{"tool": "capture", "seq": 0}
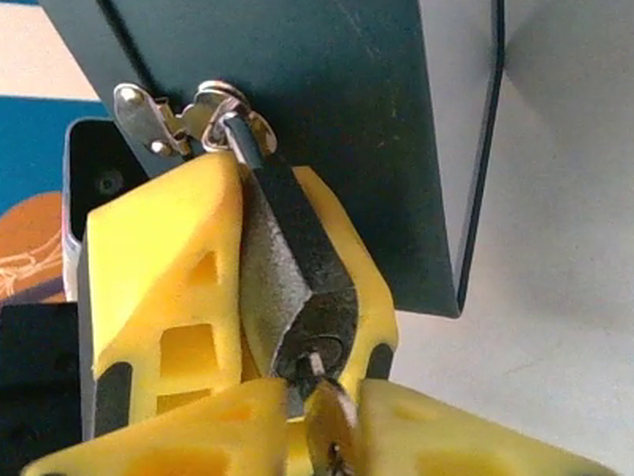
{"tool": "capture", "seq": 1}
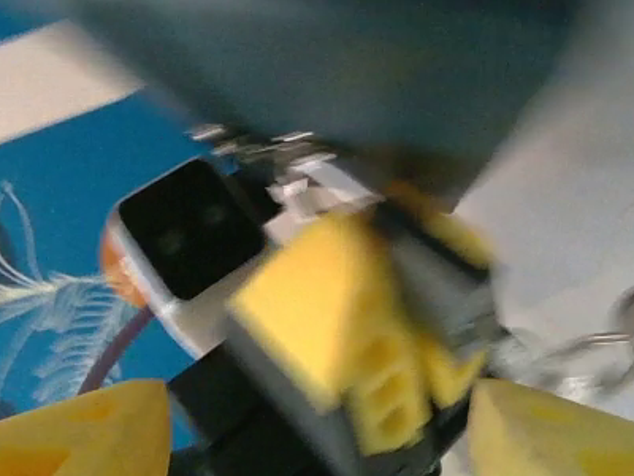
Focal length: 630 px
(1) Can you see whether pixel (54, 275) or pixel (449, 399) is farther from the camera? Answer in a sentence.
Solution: The more distant is pixel (54, 275).
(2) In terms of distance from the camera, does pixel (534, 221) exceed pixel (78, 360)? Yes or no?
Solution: No
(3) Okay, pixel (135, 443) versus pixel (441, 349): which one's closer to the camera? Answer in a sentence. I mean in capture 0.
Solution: Pixel (135, 443) is in front.
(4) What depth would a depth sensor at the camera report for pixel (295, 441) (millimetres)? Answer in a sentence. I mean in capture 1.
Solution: The depth is 181 mm.
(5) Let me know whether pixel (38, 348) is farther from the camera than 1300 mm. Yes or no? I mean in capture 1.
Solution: No
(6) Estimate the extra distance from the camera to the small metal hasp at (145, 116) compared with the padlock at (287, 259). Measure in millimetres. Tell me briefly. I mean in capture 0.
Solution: Close to 44 mm.
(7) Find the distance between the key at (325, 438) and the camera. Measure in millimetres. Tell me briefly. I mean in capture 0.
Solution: Estimated at 97 mm.
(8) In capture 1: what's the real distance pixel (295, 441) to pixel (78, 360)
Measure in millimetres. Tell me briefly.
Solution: 628 mm or so.
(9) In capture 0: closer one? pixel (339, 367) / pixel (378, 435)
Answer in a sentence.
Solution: Pixel (378, 435) is nearer the lens.
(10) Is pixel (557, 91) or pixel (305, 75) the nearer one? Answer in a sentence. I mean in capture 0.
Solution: Pixel (305, 75) is nearer the lens.
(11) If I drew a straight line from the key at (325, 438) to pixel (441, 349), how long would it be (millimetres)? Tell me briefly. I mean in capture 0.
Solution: Around 207 mm, point to point.
